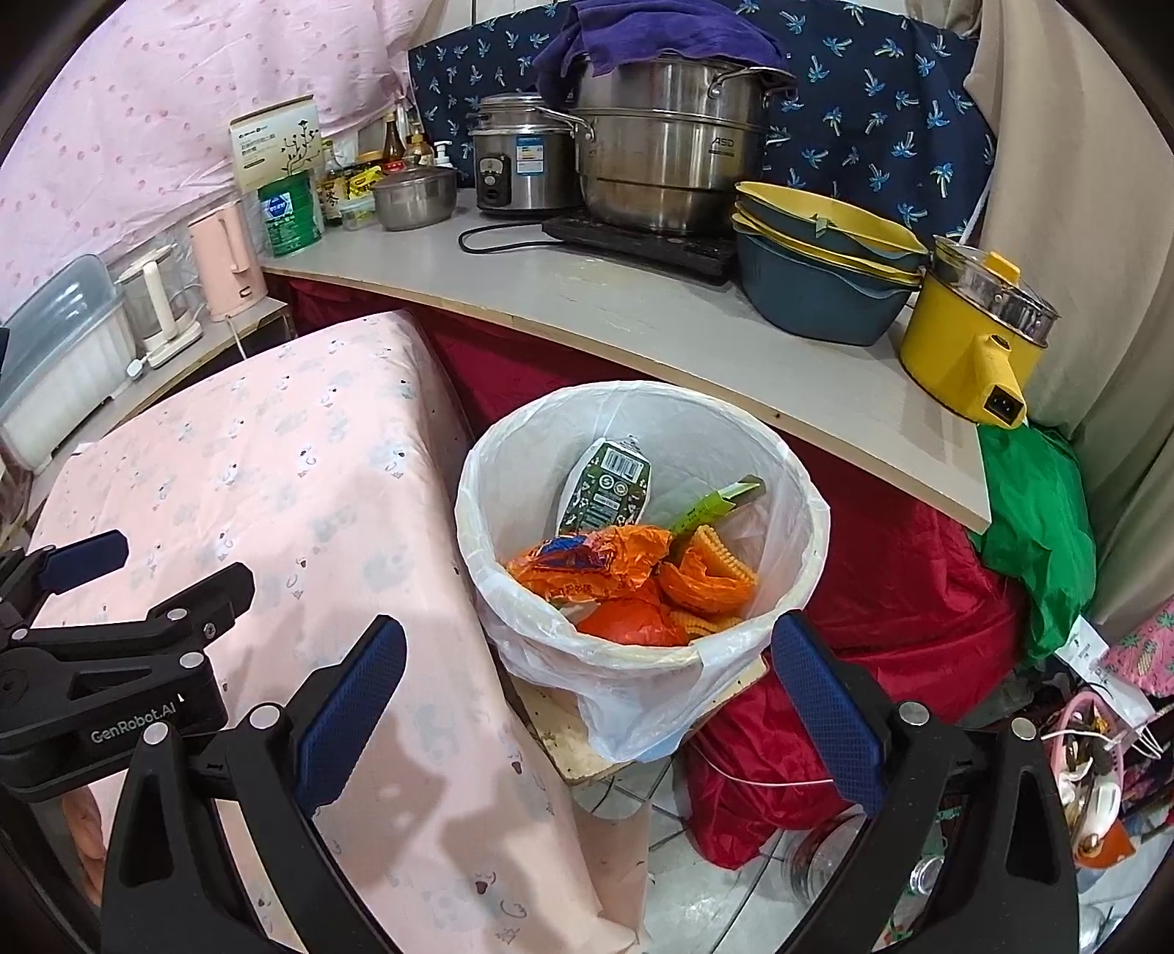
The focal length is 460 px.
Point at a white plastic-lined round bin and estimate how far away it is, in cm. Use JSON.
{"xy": [789, 483], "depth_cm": 31.6}
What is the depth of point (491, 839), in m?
0.162
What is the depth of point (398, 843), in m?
0.154
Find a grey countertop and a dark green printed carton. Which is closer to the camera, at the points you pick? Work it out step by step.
Grey countertop: at (660, 309), depth: about 45.7 cm
Dark green printed carton: at (608, 487), depth: about 37.8 cm
Compare the depths: 37.8 < 45.7
Closer to the camera: dark green printed carton
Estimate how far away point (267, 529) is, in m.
0.282
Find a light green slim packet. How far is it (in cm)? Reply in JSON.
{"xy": [715, 505], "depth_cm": 33.8}
